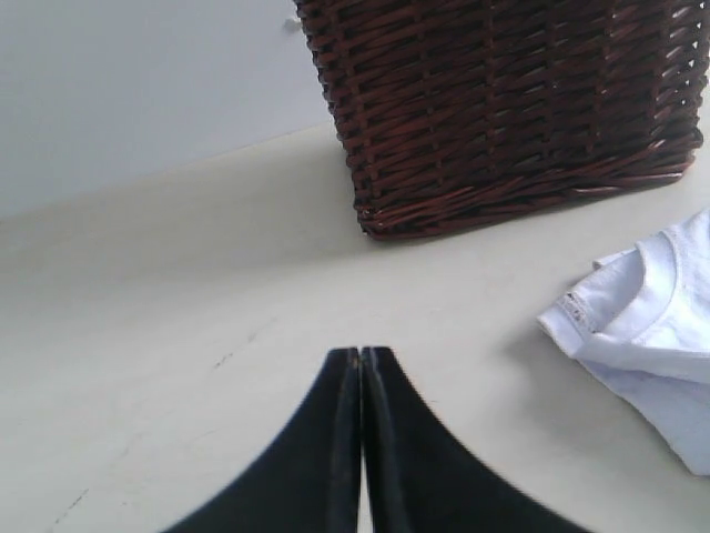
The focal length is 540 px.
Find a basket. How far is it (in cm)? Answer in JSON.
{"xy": [482, 111], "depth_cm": 38.5}
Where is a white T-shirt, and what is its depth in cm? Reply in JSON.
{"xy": [632, 321], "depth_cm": 28.9}
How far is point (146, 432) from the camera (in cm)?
33.8
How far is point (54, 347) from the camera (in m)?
0.424
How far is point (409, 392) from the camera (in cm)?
9.4
